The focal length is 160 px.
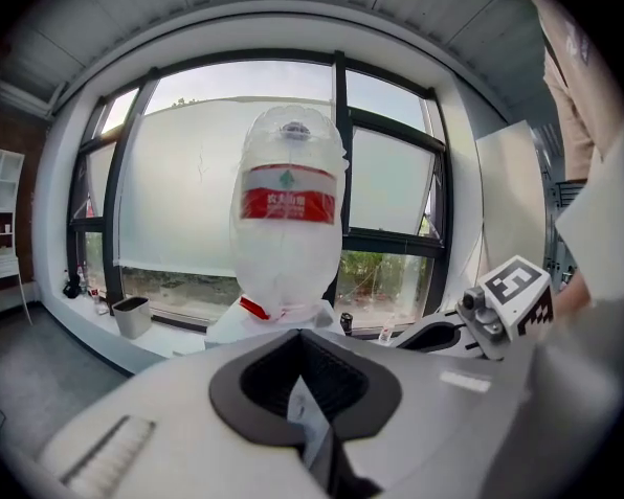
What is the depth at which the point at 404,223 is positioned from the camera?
1.032 metres

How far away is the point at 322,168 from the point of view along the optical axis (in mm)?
273

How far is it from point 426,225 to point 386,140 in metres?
0.678

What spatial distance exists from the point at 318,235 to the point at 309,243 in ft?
0.074

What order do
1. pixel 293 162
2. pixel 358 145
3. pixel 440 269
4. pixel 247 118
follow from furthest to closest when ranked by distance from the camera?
pixel 440 269 → pixel 358 145 → pixel 247 118 → pixel 293 162

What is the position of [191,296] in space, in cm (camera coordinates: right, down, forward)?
(-70.6, 27.4, 75.8)

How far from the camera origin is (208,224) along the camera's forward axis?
790 millimetres

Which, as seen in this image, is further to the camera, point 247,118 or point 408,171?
point 408,171

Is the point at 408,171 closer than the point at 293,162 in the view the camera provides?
No

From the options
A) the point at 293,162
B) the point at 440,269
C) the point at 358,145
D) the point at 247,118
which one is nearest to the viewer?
the point at 293,162

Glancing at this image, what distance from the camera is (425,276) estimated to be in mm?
1039

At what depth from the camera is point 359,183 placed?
36.73 inches

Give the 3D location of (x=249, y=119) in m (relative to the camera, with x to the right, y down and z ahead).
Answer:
(-0.330, -0.719, 0.693)

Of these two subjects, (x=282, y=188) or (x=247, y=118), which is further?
(x=247, y=118)

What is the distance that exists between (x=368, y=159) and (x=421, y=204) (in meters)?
0.520

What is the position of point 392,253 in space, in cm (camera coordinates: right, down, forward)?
(50.3, 2.4, 94.1)

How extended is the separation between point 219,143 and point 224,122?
0.433ft

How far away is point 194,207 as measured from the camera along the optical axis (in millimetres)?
762

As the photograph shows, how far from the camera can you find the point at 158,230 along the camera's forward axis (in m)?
0.761

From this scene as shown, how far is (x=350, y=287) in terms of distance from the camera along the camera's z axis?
943 mm

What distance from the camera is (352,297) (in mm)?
962

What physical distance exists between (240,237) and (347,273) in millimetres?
761

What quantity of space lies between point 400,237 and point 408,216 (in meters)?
0.225
